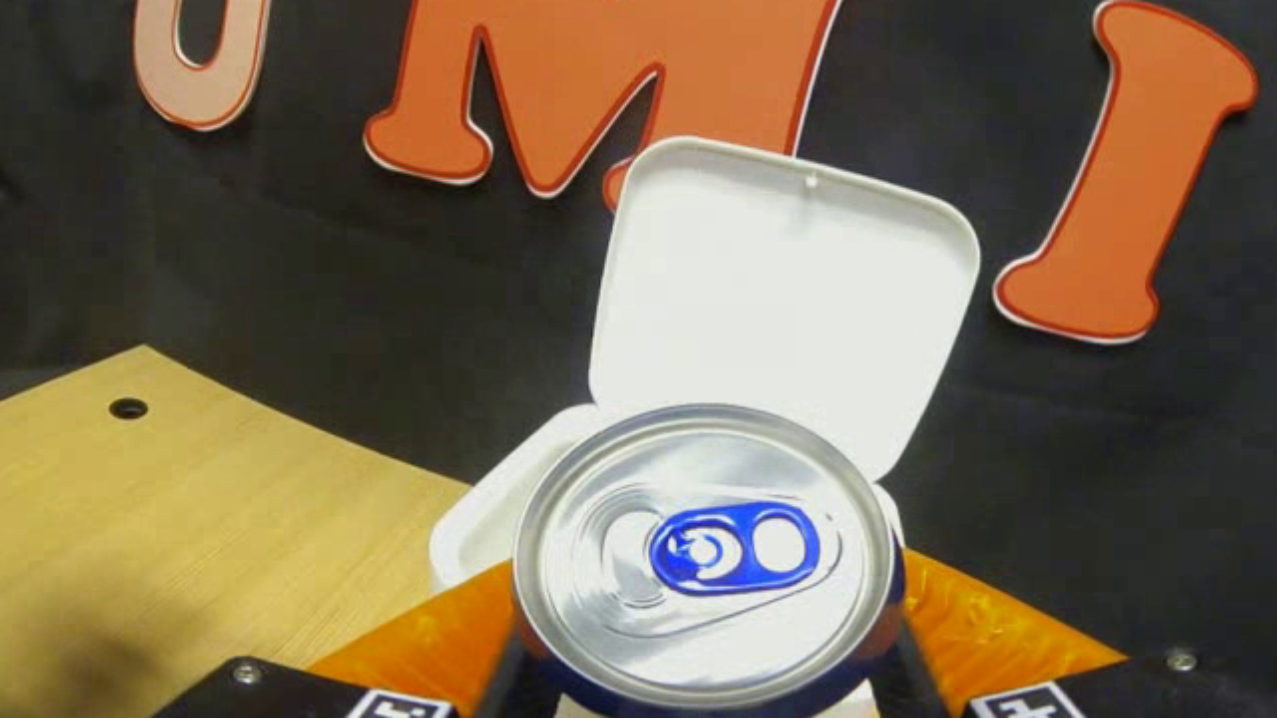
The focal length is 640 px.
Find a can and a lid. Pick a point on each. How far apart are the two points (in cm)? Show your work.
Can: at (703, 549), depth ≈ 10.5 cm
Lid: at (791, 270), depth ≈ 31.9 cm
Gap across the image ≈ 7.3 cm
Depth gap = 31.9 - 10.5 = 21.4 cm
Straight-line distance = √(gap across the image² + depth gap²) = √(7.3² + 21.4²) = 22.6 cm
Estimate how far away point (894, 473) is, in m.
0.514
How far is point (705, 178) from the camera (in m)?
0.316
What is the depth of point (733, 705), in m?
0.084
